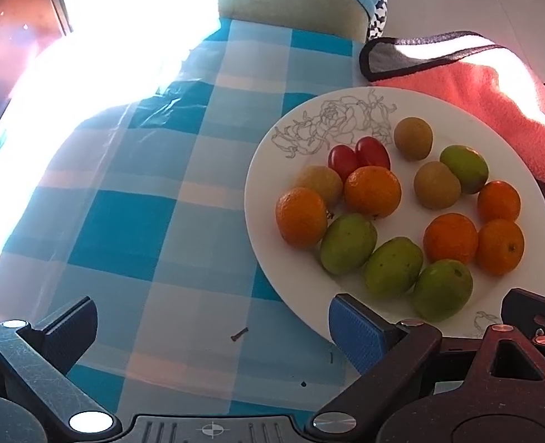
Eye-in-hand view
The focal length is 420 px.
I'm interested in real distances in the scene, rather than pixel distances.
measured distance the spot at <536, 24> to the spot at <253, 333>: 54.5 inches
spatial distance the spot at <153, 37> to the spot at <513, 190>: 13.1 inches
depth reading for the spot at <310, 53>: 13.7 inches
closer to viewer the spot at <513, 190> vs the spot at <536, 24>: the spot at <513, 190>
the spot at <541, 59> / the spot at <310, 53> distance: 39.0 inches
